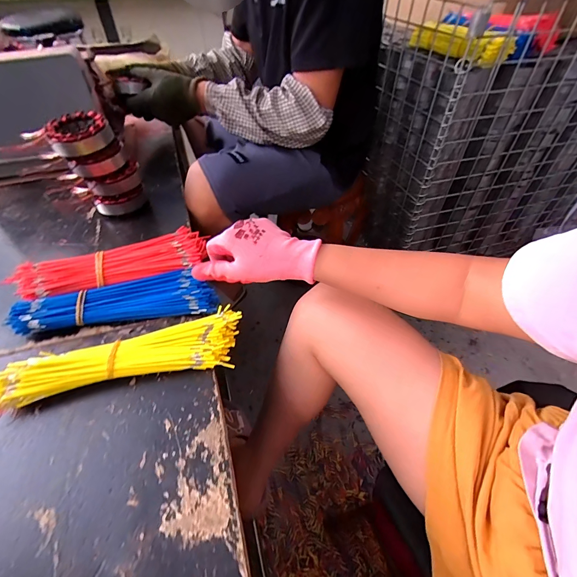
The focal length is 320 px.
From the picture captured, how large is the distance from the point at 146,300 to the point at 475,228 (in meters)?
0.976

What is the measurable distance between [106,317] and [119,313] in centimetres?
1.6

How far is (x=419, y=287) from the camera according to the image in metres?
0.345

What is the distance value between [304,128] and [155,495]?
2.115ft

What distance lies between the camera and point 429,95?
0.716 metres

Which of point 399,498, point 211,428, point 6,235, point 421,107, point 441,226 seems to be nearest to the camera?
point 211,428

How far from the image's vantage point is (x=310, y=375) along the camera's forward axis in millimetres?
472

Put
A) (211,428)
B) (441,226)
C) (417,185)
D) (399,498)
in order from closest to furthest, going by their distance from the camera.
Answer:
(211,428) < (399,498) < (417,185) < (441,226)

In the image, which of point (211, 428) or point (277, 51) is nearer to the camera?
point (211, 428)

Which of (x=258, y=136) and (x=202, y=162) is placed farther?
(x=258, y=136)

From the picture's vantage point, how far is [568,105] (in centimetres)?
75.6

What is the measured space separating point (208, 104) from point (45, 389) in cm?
60.6

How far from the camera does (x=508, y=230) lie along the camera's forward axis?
3.449 feet

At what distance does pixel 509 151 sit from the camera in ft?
2.629

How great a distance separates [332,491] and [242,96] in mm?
914

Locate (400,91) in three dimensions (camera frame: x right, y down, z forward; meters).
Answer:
(0.281, -0.493, 0.793)

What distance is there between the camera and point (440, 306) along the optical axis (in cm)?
34.9

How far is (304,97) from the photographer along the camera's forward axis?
0.620 meters

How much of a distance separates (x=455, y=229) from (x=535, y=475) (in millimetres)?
787

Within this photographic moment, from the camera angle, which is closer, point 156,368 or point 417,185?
point 156,368

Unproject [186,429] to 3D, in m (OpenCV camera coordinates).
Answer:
(-0.106, 0.146, 0.326)

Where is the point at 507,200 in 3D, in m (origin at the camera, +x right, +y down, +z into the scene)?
(0.646, -0.259, 0.937)

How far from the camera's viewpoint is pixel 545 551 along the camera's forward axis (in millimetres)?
277
